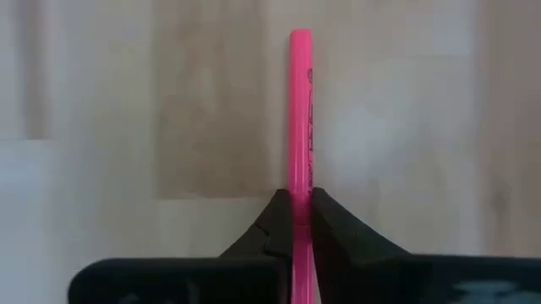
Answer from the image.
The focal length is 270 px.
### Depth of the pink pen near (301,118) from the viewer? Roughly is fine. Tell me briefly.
About 10 cm.

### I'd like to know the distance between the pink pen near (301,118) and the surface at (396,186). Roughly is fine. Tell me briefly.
Around 5 cm.

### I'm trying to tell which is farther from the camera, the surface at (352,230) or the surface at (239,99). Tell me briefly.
I'd go with the surface at (239,99).

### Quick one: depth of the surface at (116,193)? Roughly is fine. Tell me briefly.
Looks like 10 cm.

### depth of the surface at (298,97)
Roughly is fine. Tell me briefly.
The surface at (298,97) sits about 10 cm away.

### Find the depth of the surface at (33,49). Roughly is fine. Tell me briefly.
Somewhere near 10 cm.

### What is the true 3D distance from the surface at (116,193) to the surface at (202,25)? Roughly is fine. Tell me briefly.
About 7 cm, straight-line.

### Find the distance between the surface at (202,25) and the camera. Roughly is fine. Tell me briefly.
About 10 cm from the camera.

